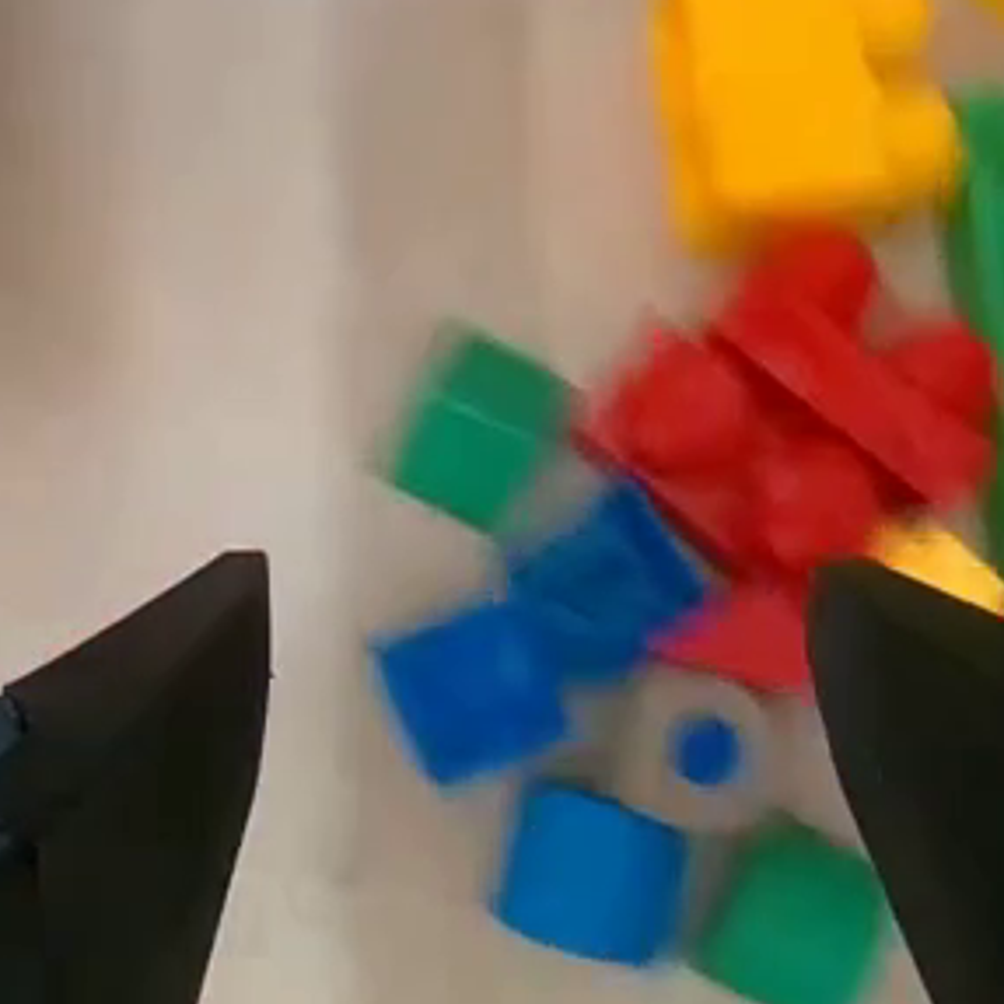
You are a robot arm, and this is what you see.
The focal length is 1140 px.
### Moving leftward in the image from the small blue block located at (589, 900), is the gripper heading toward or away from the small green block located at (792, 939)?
away from

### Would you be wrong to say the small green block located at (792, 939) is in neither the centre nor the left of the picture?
no

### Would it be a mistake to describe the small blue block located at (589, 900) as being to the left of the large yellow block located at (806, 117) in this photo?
no

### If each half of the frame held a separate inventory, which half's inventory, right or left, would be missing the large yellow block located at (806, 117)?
left

